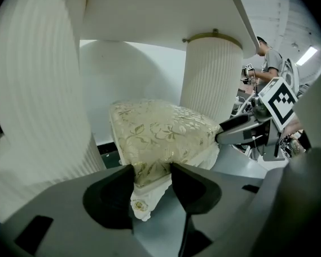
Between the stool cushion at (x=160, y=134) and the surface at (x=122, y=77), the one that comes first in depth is the stool cushion at (x=160, y=134).
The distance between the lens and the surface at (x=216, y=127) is 15.7cm.
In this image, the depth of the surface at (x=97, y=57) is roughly 30.0cm.
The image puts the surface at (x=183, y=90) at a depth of 40.2cm.
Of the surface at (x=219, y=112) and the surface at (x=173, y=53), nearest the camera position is the surface at (x=219, y=112).
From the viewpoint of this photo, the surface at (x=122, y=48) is 34.7cm away.
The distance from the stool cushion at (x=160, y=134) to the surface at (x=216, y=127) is 12.0cm.
